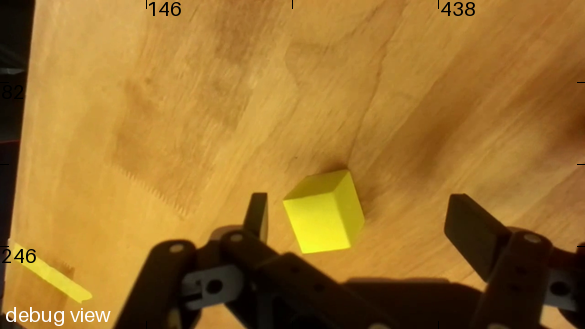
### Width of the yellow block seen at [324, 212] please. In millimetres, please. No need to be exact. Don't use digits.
forty-one millimetres

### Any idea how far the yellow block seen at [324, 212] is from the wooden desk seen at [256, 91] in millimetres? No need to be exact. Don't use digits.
seventy-seven millimetres

